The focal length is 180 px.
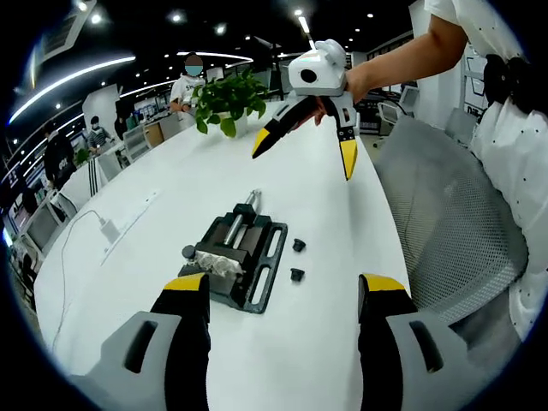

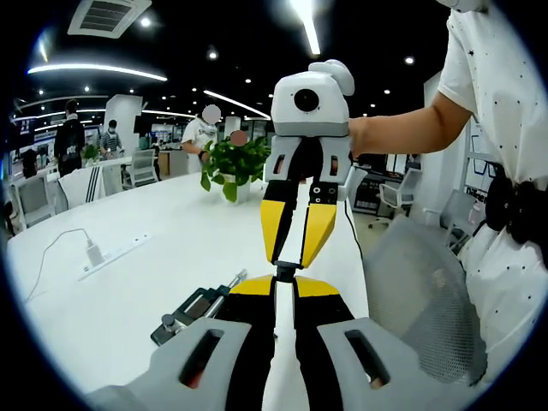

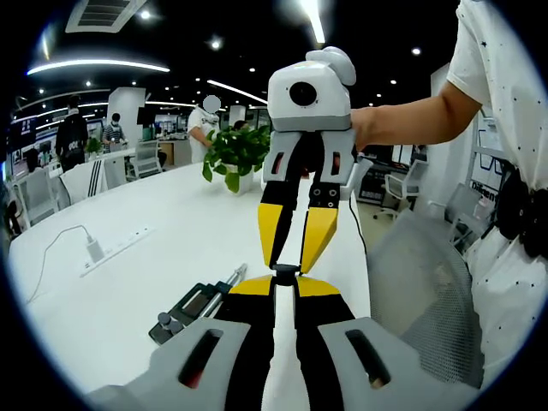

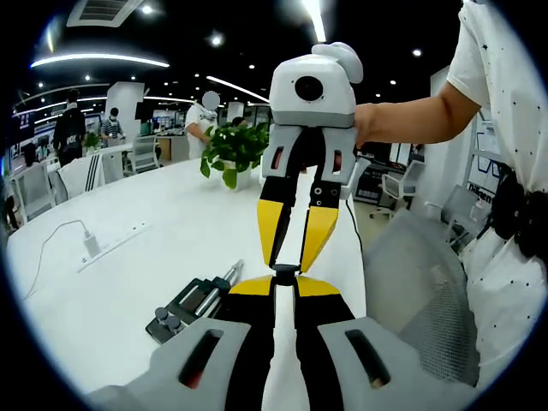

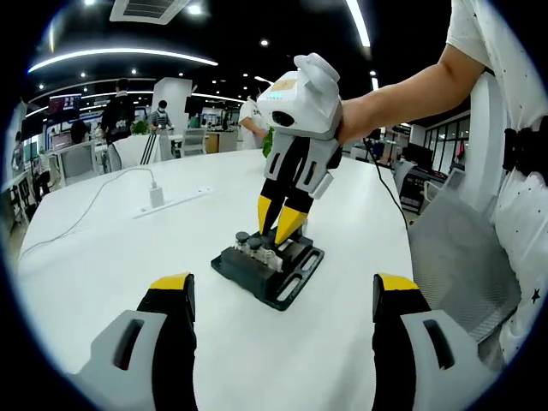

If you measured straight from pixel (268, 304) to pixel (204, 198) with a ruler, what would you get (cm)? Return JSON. {"result_cm": 38.6}
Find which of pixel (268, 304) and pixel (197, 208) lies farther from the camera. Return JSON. {"result": "pixel (197, 208)"}
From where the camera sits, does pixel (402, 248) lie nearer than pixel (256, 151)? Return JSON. {"result": true}
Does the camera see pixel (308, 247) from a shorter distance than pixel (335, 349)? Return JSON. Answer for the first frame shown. {"result": false}
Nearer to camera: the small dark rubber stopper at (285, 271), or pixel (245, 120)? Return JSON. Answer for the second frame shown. {"result": "small dark rubber stopper at (285, 271)"}
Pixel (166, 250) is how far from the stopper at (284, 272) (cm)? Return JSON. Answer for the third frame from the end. {"result_cm": 38.8}
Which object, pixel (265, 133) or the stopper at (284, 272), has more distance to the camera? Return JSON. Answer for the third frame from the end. {"result": "pixel (265, 133)"}
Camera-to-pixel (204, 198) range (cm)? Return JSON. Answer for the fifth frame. {"result_cm": 49.8}
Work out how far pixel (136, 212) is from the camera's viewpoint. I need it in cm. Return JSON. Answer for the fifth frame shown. {"result_cm": 35.7}
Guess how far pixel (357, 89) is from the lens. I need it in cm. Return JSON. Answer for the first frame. {"result_cm": 23.0}
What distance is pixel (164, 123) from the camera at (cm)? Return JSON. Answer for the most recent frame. {"result_cm": 348.9}
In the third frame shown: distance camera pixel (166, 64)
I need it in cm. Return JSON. {"result_cm": 303.8}
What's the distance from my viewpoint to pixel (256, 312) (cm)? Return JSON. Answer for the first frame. {"result_cm": 18.1}
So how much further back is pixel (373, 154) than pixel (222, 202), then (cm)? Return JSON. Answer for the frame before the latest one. {"result_cm": 230.8}
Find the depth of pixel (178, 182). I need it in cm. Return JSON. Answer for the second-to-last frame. {"result_cm": 80.4}
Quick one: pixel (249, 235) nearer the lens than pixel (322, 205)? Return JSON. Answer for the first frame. {"result": true}
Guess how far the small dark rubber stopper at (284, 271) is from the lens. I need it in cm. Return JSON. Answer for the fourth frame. {"result_cm": 11.6}
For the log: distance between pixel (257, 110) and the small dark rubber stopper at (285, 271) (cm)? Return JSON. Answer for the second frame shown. {"result_cm": 650.3}
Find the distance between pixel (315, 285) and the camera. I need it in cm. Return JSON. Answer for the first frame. {"result_cm": 20.8}
